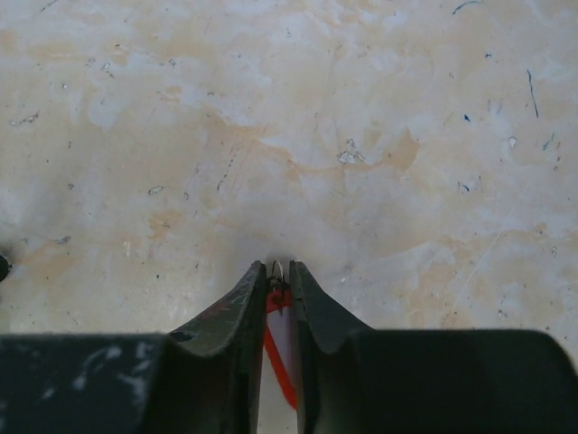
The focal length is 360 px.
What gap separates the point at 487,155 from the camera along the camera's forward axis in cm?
17.0

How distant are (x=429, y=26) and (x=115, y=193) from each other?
0.17 metres

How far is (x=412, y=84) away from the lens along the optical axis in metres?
0.17

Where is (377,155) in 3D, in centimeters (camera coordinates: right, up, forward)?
(4.1, 3.0, 16.4)

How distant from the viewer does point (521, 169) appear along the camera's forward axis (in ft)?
0.56

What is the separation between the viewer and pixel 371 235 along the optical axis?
0.16 m

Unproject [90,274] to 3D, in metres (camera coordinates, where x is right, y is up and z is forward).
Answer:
(-0.082, -0.023, 0.146)

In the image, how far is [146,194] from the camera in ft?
0.50

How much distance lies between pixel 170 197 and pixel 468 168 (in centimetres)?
13.9

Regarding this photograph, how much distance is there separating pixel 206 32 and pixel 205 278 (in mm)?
111

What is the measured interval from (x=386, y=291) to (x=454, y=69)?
11.3cm

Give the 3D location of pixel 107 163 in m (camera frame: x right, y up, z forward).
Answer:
(-0.078, 0.024, 0.151)

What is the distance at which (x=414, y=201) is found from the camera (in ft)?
0.54

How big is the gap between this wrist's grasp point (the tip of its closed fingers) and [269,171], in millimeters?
43

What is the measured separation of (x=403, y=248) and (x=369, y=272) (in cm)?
1.9

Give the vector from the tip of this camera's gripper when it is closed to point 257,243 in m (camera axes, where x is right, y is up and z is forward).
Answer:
(-0.010, 0.010, 0.005)

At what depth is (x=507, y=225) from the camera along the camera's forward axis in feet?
0.55

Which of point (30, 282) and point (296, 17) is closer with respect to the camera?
point (30, 282)

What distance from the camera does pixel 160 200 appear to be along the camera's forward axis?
0.15m

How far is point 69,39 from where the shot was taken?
15.3 centimetres

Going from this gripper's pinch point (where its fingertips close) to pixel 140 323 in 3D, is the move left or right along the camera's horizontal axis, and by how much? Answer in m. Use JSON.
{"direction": "left", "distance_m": 0.058}

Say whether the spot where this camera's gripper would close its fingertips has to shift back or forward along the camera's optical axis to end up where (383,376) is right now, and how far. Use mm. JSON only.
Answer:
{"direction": "back", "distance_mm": 117}

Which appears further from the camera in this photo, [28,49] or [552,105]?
[552,105]

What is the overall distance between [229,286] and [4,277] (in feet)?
0.29

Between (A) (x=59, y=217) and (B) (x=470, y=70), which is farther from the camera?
(B) (x=470, y=70)
